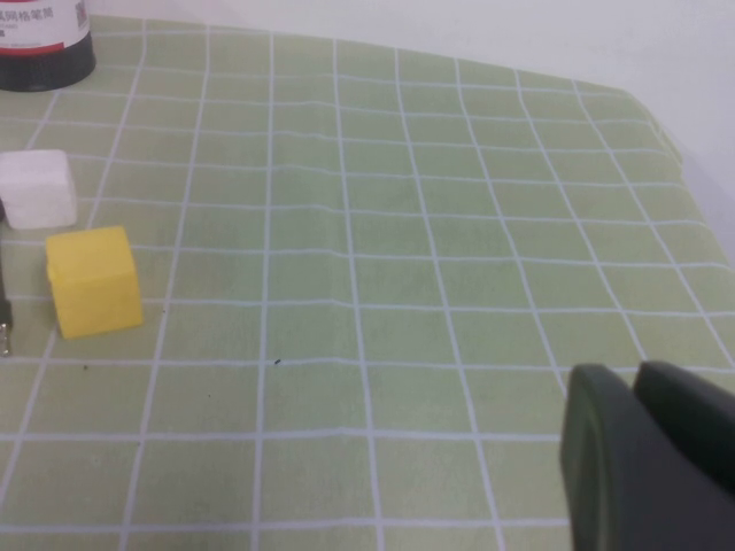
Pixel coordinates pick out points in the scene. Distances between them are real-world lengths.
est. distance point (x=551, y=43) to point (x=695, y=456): 556 mm
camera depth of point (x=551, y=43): 580 mm
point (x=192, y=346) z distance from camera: 331 mm
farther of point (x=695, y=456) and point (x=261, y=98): Point (x=261, y=98)
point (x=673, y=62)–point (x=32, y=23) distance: 502 mm
